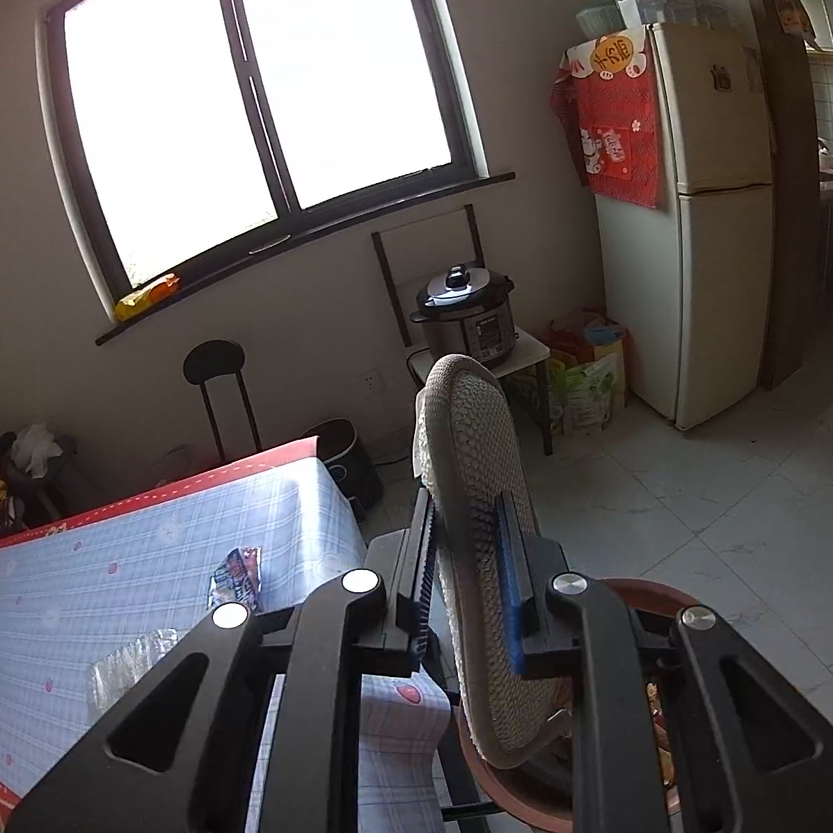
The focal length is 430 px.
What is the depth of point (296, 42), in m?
1.022
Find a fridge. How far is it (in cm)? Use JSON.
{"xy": [687, 266], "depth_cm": 109.3}
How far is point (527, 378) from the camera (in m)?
1.522
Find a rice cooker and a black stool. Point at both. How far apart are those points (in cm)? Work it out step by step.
Rice cooker: pixel (463, 312), depth ~ 114.8 cm
Black stool: pixel (211, 360), depth ~ 112.5 cm
Offset across the image ~ 76.1 cm
Depth offset = 114.8 - 112.5 = 2.3 cm
Distance = sqrt(offset across the image**2 + depth offset**2) = sqrt(76.1**2 + 2.3**2) = 76.1 cm
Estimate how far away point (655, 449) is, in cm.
141.6
